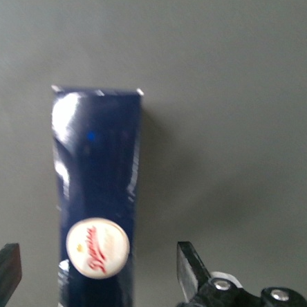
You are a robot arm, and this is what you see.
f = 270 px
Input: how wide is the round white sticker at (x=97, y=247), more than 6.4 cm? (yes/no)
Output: no
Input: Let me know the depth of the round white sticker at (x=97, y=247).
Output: 14.5 cm
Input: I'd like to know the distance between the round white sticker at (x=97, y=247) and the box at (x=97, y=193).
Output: 2.9 cm
